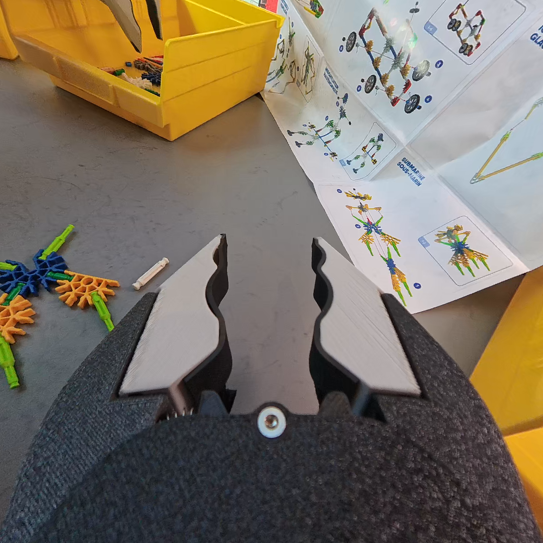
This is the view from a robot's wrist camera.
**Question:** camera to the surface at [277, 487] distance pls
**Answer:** Roughly 44 millimeters from the viewpoint.

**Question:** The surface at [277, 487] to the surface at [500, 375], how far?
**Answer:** Just about 199 millimeters.

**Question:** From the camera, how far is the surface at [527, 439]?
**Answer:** Around 153 millimeters.

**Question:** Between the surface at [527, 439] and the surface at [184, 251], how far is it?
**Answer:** Roughly 271 millimeters in a straight line.

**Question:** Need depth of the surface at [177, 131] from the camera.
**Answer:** About 298 millimeters.

